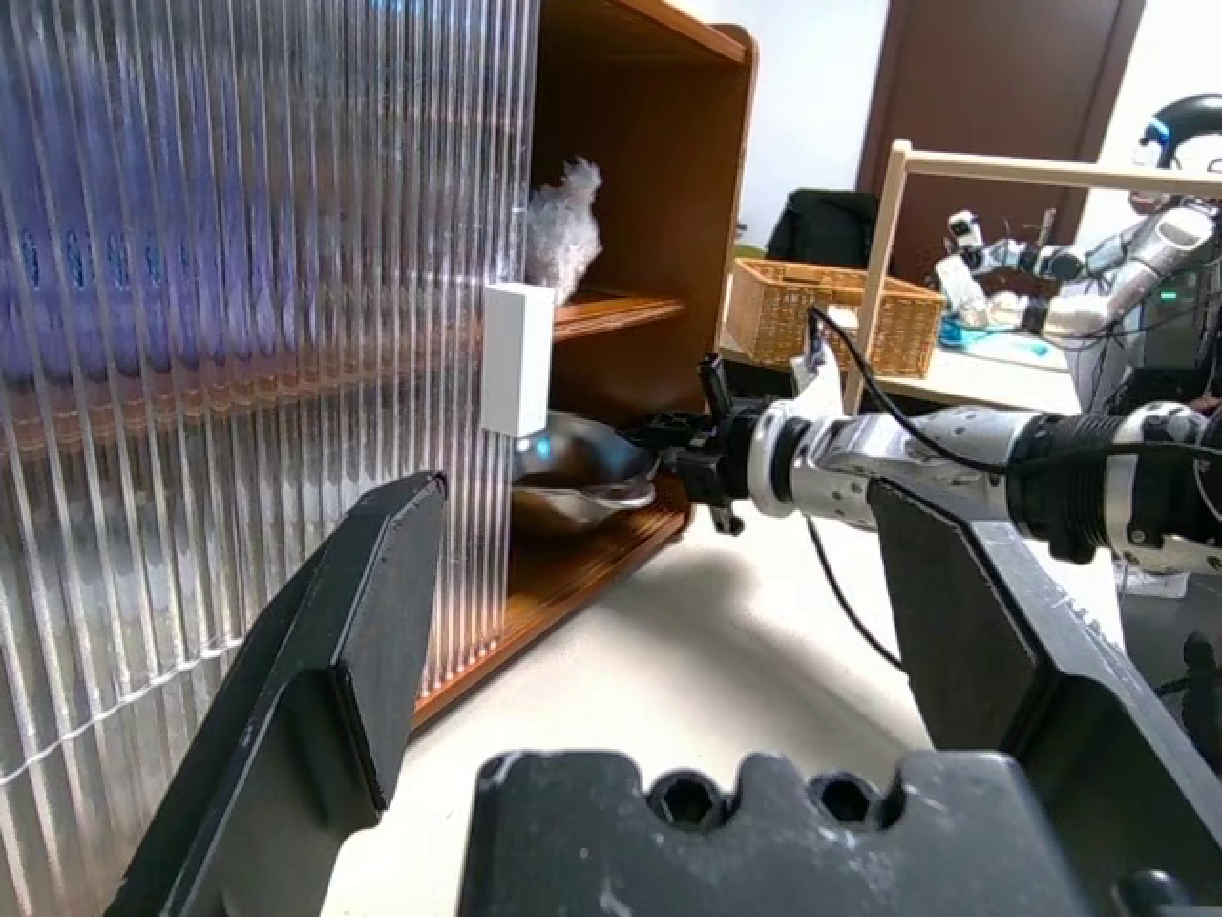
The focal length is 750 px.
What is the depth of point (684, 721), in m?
0.361
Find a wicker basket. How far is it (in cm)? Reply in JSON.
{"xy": [902, 339], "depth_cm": 106.2}
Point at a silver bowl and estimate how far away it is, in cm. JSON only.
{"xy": [579, 472], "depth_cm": 47.8}
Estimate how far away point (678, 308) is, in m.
0.517
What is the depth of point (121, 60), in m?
0.163
